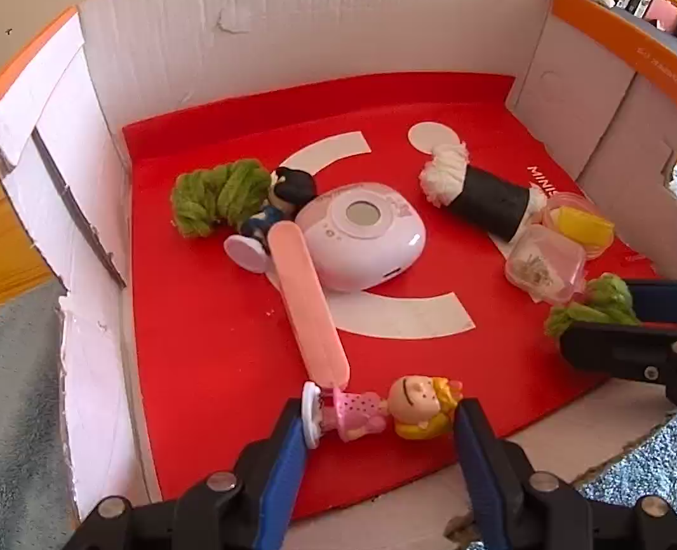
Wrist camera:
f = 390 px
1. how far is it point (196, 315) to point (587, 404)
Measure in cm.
16.1 cm
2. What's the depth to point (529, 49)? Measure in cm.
21.5 cm
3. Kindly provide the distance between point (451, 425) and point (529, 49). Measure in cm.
25.2 cm
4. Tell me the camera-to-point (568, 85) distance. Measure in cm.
20.2 cm
